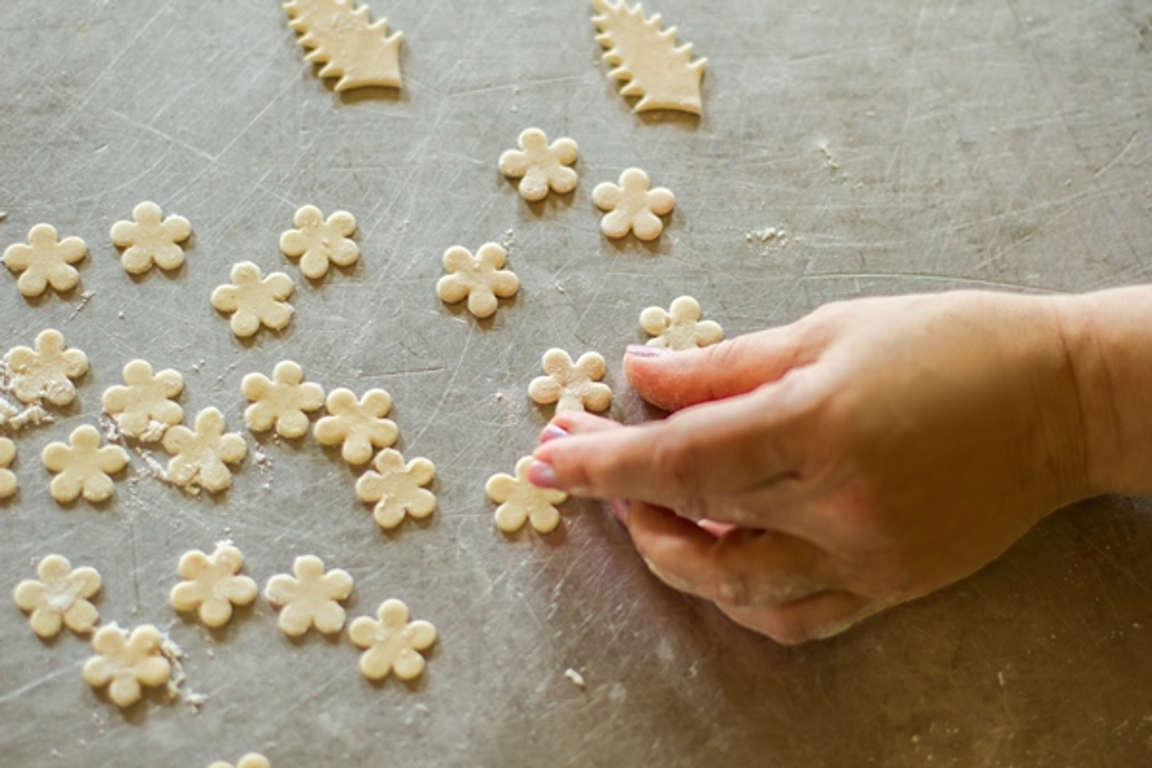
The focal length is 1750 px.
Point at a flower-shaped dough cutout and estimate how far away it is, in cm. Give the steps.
Location: (392, 642)
Edge pixels: (348, 632), (429, 648)
Span in pixels = √((429 − 348)² + (648 − 632)²) = 83 px
True span ≈ 2.5 cm
Distance = focal length × true span / span in pixels = 1750 × 2.5 / 83 = 52.7 cm
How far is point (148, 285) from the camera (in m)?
0.57
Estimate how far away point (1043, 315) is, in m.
0.52
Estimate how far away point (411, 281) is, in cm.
57.6
